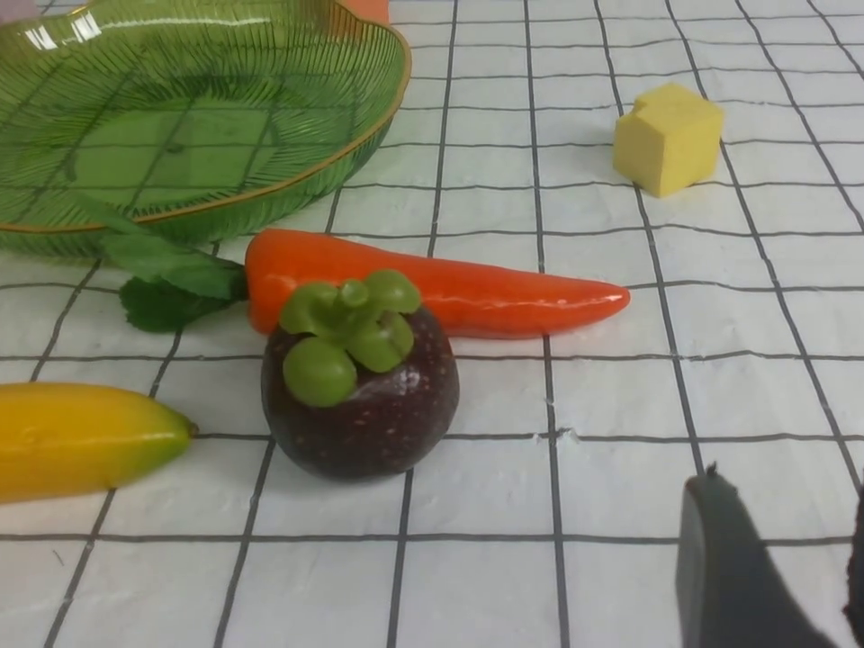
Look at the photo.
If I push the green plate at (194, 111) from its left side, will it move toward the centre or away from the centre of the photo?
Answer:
Toward the centre.
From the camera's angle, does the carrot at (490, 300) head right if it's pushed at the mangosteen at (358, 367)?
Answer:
No.
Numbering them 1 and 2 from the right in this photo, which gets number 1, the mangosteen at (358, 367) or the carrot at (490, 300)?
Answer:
The carrot.
